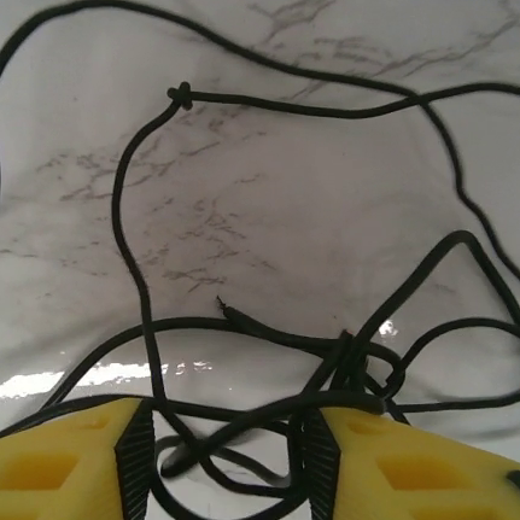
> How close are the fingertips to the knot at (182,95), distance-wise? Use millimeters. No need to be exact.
67mm
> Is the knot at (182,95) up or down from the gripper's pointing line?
up
